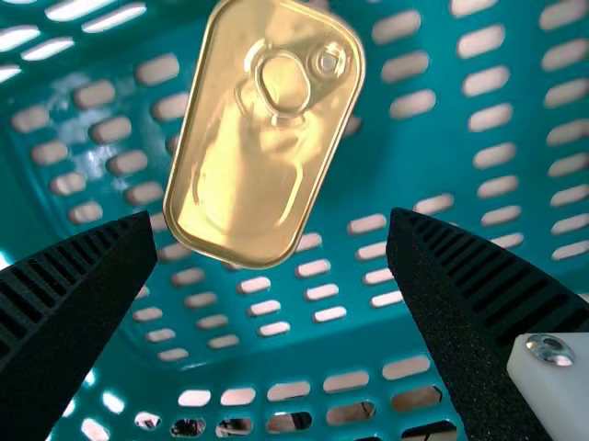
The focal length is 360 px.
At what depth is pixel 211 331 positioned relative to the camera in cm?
23.0

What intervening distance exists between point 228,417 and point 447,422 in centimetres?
11.8

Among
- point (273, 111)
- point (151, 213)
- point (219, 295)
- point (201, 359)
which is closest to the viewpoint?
point (273, 111)

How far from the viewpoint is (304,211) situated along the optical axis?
14.4cm

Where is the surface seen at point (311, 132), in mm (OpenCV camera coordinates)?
(6, -30, 132)

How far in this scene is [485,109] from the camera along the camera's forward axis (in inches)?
6.84

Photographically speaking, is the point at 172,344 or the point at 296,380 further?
the point at 172,344

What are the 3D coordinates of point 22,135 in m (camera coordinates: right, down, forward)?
(-0.141, -0.041, 0.184)

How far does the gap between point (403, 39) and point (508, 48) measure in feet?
0.159

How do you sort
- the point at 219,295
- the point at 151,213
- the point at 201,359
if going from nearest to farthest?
the point at 151,213
the point at 219,295
the point at 201,359

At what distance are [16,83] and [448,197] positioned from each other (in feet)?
0.724

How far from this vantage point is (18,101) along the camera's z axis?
176 mm

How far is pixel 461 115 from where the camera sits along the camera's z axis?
175 millimetres

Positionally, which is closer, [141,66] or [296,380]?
[141,66]

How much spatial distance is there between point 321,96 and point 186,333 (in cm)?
17.7

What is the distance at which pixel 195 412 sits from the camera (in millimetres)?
215

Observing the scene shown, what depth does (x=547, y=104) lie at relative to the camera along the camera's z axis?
172mm

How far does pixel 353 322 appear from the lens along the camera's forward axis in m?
0.225

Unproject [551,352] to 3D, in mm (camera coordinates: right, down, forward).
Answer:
(45, 24, 62)

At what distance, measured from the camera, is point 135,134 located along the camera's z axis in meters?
0.182

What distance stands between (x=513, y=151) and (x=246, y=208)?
0.140 meters

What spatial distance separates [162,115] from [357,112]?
96 mm

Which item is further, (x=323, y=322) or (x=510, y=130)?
(x=323, y=322)
